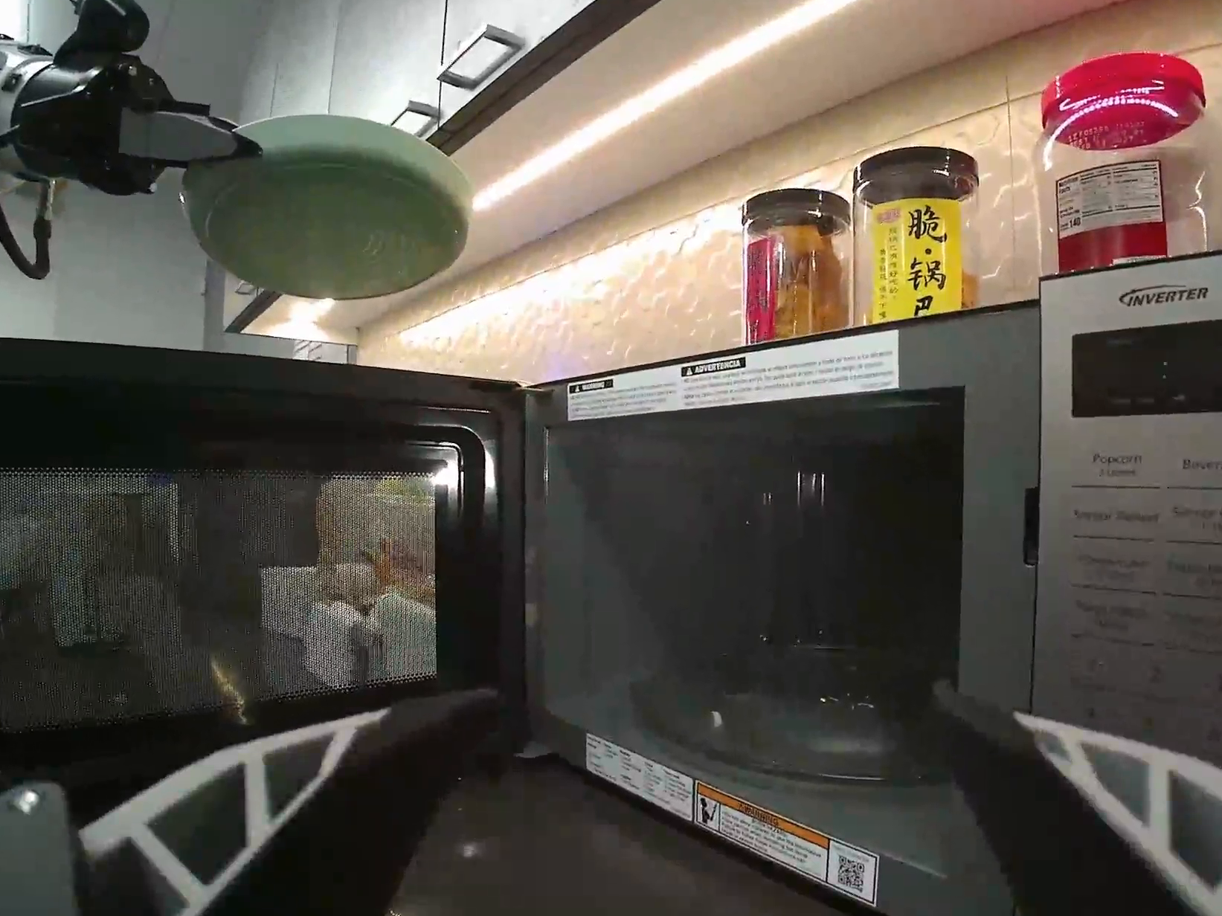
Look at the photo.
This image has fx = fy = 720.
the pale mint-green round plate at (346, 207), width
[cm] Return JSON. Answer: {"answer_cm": 16.8}
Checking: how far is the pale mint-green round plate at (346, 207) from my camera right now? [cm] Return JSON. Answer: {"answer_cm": 40.4}
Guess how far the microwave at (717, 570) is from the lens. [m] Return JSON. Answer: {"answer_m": 0.713}
